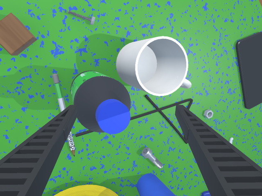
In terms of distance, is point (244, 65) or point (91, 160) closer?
point (91, 160)

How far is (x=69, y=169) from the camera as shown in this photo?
0.33 m

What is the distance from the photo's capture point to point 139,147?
371mm

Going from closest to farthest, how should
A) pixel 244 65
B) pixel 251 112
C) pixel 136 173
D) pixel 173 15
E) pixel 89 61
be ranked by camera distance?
pixel 89 61
pixel 173 15
pixel 136 173
pixel 244 65
pixel 251 112

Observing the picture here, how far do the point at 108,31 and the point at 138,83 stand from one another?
0.12 m

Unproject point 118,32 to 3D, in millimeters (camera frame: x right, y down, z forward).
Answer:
(-20, -107, 314)

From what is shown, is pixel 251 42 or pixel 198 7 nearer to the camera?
pixel 198 7

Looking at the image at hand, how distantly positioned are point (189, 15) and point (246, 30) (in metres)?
0.14

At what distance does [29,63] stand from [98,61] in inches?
3.99

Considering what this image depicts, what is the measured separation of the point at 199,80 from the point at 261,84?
0.16m

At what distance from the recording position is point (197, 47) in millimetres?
369

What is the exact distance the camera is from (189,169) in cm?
42.4

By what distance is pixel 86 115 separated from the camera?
19.4cm

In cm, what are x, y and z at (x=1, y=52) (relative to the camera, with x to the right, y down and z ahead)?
(-18.0, -6.3, 26.7)

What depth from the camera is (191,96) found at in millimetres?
387

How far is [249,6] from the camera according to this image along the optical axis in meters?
0.39

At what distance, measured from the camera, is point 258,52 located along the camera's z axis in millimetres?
411
